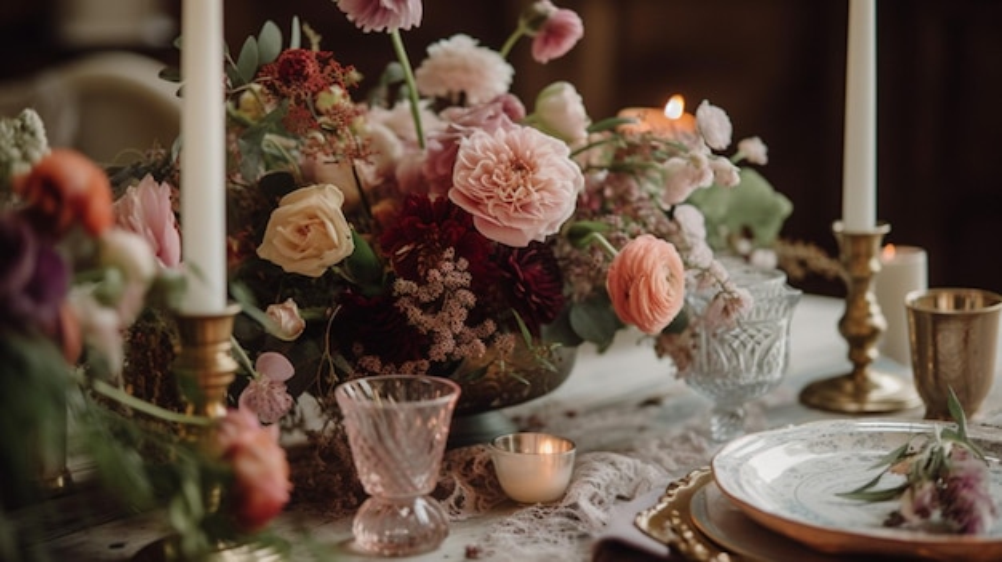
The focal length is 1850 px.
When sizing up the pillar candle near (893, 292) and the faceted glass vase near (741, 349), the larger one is the faceted glass vase.
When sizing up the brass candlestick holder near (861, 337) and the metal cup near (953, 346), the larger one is the brass candlestick holder.
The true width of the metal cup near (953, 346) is 0.07 m.
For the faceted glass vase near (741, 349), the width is 0.08 m.
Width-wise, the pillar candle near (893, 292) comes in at 0.05 m.
